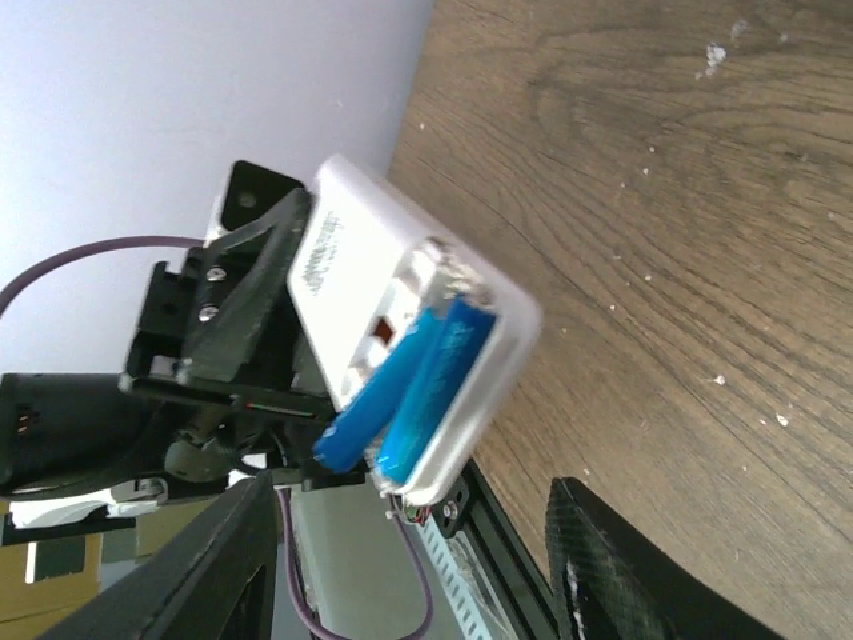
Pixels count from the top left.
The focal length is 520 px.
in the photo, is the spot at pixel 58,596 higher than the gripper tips No.
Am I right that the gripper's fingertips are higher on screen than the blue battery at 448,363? No.
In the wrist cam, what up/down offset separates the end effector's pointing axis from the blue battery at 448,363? From the hand camera's perspective, the blue battery at 448,363 is offset from the gripper centerline by 2 cm up.
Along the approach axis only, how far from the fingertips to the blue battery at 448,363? In the gripper's forward direction, the gap from the tips to the blue battery at 448,363 measures 2 cm.
